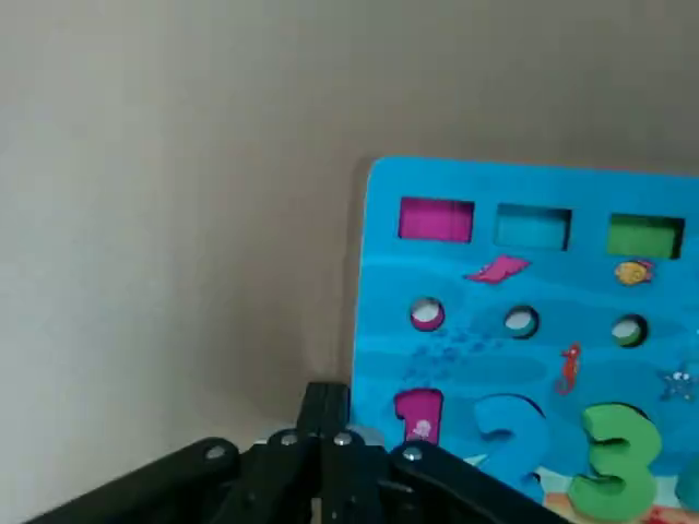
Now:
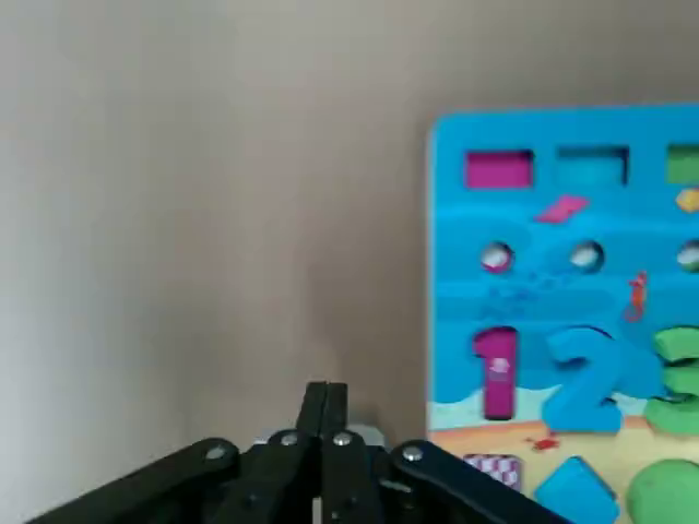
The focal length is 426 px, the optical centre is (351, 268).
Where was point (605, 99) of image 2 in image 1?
out of view
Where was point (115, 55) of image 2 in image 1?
[262, 72]
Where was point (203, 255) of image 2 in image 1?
[338, 308]
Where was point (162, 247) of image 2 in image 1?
[289, 294]
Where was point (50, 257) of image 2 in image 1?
[150, 293]
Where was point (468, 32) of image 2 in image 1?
[668, 95]
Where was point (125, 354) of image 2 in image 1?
[227, 411]
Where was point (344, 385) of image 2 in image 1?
on the gripper
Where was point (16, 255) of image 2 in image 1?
[109, 288]
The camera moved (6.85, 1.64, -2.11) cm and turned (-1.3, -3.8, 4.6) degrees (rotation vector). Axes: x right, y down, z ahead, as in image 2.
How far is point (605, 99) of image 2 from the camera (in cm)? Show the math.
Match in image 1: out of view, so can't triangulate
Depth by eye ≈ 15.3 cm
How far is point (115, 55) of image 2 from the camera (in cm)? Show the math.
Match in image 1: (262, 72)
Lens distortion: small
Corrected for the turn = (262, 72) rotated by (1.3, 3.8, -4.6) degrees = (275, 69)
Shift in x = 275 − 115 = 160 px
Pixels from centre = 275 − 351 = -76 px
Depth = (focal length × move right − pixels from centre × move ahead) / shift = (426 × 6.85 − (-76) × (-2.11)) / 160 = (2918.1 − 160.36) / 160 = 2757.74 / 160 = 17.2 cm
